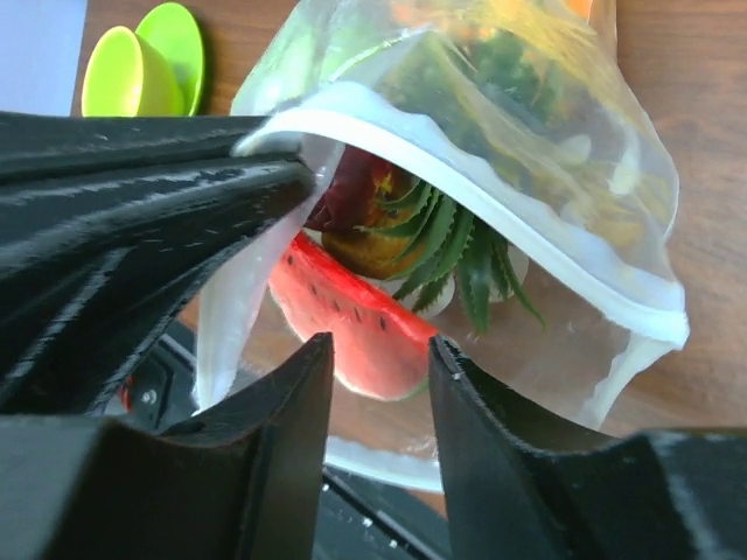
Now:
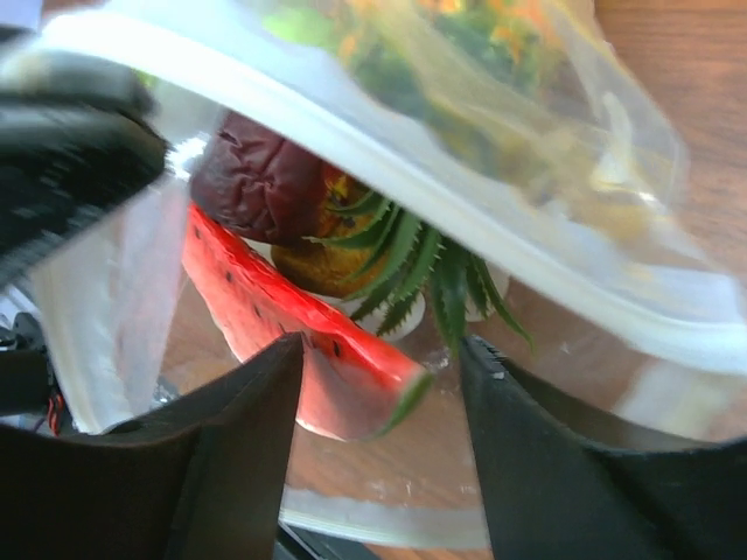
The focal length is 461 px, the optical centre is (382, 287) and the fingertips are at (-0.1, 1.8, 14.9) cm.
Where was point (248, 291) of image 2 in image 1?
[306, 272]
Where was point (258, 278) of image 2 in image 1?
[317, 262]
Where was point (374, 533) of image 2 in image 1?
[413, 480]
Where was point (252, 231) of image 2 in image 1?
[313, 223]
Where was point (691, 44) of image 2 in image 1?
[708, 45]
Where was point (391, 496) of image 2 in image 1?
[425, 449]
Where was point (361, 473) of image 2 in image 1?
[400, 428]
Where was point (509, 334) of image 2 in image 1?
[525, 314]
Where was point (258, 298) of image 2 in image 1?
[316, 278]
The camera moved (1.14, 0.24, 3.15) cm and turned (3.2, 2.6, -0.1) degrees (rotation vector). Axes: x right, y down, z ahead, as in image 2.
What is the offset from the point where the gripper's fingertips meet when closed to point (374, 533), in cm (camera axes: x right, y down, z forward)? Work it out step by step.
Match in image 1: (413, 480)
Lens distortion: small, but the point shifts too little to triangulate reliably
Depth by eye ≈ 25.9 cm
Right of the camera ≈ -0.5 cm
Down from the camera ≈ 14.0 cm
From the fingertips = (right, down, depth) − fingertips = (-0.5, 14.0, 25.9) − (-0.1, 1.8, 14.9) = (-0.4, 12.2, 11.0) cm
Between the fingers? no
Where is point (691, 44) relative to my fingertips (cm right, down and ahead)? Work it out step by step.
Match in image 1: (708, 45)
Lens distortion: small
Corrected for the turn = (708, 45) rotated by (-3.2, -2.6, 0.1) degrees = (670, 84)
Disparity in y = 84 − 44 = 40 px
Pixels from centre = 84 − 287 = -203 px
Depth = (focal length × move down − pixels from centre × move ahead) ÷ disparity = (461 × 0.24 − (-203) × 3.15) ÷ 40 = (110.64 − (-639.45)) ÷ 40 = 750.09 ÷ 40 = 18.8 cm
Right of the camera ≈ 12.8 cm
Down from the camera ≈ -10.1 cm
From the fingertips = (right, down, depth) − fingertips = (12.8, -10.1, 18.8) − (-0.1, 1.8, 14.9) = (12.9, -11.9, 3.9) cm
Between the fingers? no
